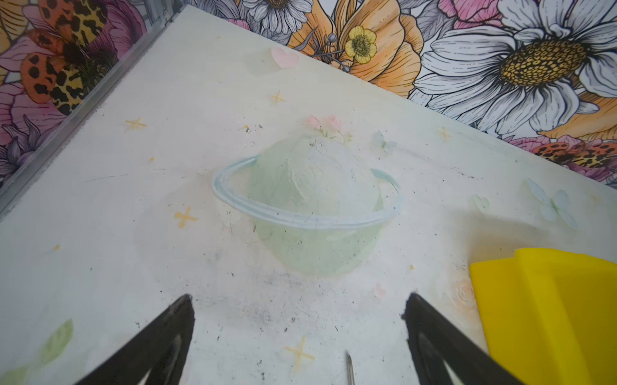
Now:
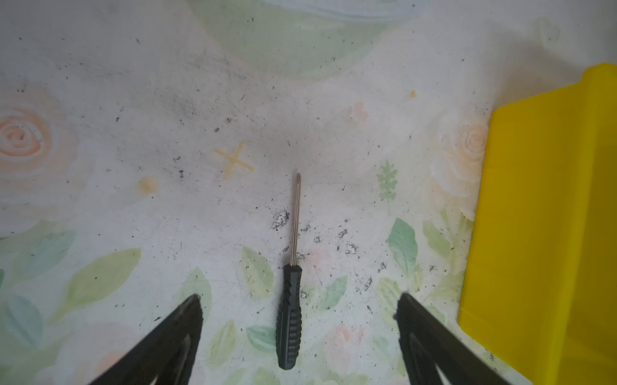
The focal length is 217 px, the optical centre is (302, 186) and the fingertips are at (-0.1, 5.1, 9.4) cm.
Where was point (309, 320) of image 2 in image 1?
out of view
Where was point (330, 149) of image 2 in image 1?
[366, 326]
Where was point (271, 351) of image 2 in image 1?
out of view
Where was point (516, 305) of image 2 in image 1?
out of view
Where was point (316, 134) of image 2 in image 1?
[354, 316]
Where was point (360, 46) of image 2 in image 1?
[369, 242]
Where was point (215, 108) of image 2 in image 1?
[283, 312]
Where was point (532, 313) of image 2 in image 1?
out of view
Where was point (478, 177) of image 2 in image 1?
[479, 323]
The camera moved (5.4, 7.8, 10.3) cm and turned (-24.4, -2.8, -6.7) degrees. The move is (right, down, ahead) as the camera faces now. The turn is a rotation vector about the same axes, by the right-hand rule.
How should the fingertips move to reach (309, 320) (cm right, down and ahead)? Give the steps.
Same point in image 1: out of view, so can't triangulate
Depth: about 19.5 cm
Right of the camera: about 0.6 cm
Down from the camera: about 11.3 cm
Offset = (right, down, depth) - fingertips = (0.6, 11.3, 19.5) - (-0.1, 5.1, 9.4) = (0.7, 6.2, 10.1) cm
Between the fingers? no
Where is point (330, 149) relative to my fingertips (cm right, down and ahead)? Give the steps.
Same point in image 1: (366, 326)
Lens distortion: small, but non-square pixels can throw off triangulation
Depth: about 19.9 cm
Right of the camera: about 2.6 cm
Down from the camera: about -3.2 cm
Offset = (right, down, depth) - fingertips = (2.6, -3.2, 19.9) - (-0.1, 5.1, 9.4) = (2.7, -8.3, 10.5) cm
Between the fingers? no
